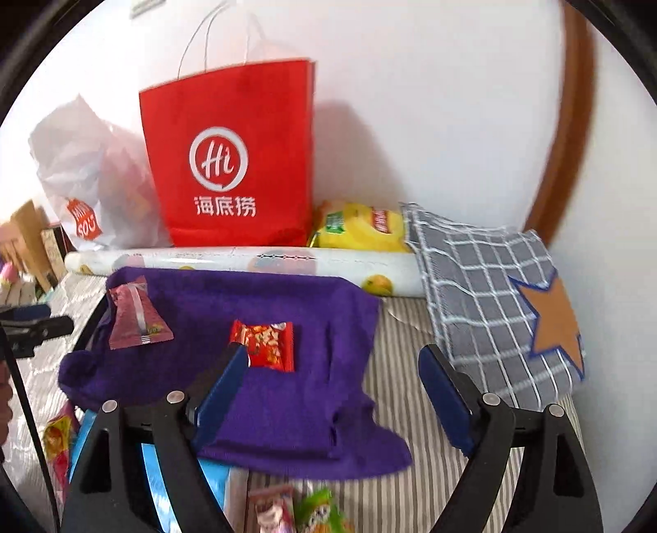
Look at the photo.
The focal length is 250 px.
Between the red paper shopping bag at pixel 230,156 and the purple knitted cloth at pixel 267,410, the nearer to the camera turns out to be the purple knitted cloth.
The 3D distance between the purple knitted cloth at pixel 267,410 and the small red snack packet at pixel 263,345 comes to 2.5 in.
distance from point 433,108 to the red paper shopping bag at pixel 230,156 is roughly 12.3 in
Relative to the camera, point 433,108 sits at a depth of 12.3 in.
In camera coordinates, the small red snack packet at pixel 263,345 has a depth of 9.1 in.
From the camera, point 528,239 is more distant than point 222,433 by 6.0 in.
